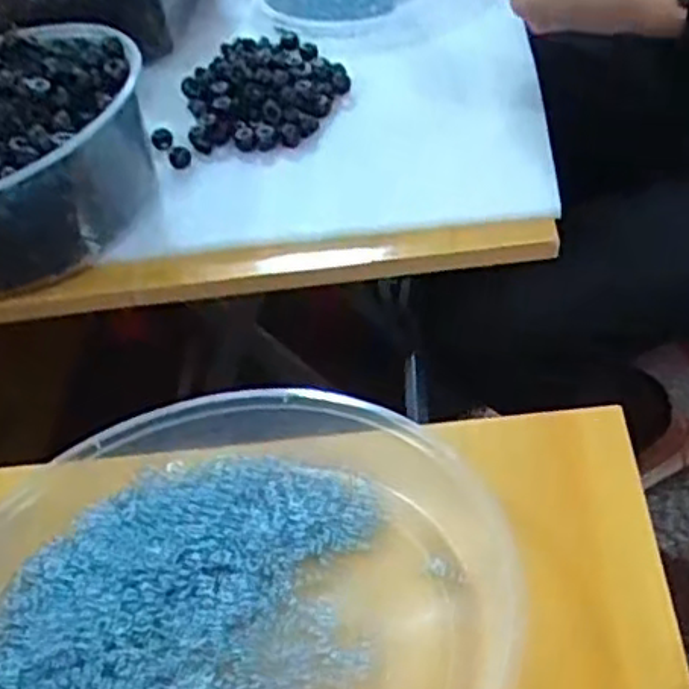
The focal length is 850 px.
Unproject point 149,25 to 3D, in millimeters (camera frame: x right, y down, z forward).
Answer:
(-170, -277, 829)

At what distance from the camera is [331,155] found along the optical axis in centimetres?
70.2

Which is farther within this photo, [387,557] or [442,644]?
[387,557]

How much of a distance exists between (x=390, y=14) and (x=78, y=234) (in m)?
0.373

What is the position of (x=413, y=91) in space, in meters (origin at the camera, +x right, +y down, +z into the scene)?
(0.059, -0.202, 0.737)

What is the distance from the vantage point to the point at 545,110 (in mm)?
721

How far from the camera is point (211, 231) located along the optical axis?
69.8 cm

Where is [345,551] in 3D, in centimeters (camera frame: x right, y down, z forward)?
(0.0, 9.1, 36.1)

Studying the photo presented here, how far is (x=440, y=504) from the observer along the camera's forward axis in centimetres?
35.6

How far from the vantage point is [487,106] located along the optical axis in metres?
0.710

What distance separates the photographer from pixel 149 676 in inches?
12.62

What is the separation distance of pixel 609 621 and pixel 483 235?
330mm

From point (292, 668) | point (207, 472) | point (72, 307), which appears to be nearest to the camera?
point (292, 668)

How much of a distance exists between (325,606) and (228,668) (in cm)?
4.6

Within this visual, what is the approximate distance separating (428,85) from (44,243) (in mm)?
334

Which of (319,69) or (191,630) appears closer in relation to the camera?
(191,630)

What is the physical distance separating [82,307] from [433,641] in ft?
1.333

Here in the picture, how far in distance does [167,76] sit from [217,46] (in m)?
0.064

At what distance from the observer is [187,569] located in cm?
35.3

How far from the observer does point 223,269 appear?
2.024 feet

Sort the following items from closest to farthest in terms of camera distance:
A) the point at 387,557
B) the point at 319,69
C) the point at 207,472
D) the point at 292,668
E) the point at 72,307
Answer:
the point at 292,668 → the point at 387,557 → the point at 207,472 → the point at 72,307 → the point at 319,69

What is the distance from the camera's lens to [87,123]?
61.1cm
